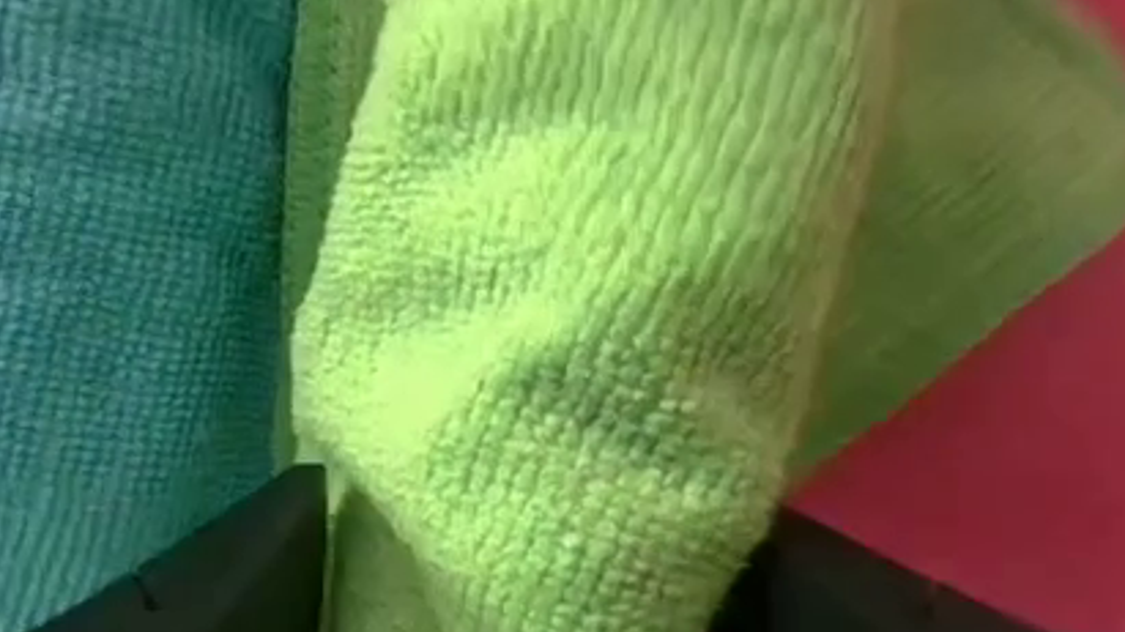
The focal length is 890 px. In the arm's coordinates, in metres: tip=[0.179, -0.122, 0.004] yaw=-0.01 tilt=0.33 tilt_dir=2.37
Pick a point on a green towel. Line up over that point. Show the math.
Green towel: pixel (721, 135)
Spot straight below the gripper: (521, 513)
Error right in the picture ≈ 0.021 m
Error up in the picture ≈ 0.041 m
Picture right, in the arm's axes = (cos(yaw), sin(yaw)) = (cos(-0.01), sin(-0.01)) = (1.000, -0.010)
Picture up, in the arm's axes = (-sin(yaw), cos(yaw)) = (0.010, 1.000)
Move = error right * picture right + error up * picture up = 0.021 * (1.000, -0.010) + 0.041 * (0.010, 1.000) = (0.021, 0.041) m
Target = tip + move = (0.179, -0.122) + (0.021, 0.041) = (0.200, -0.081) m
Distance to move = sqrt(0.021^2 + 0.041^2) = 0.046 m
Lined up to begin with (within 0.02 m)? 0.046 >= 0.02, so no
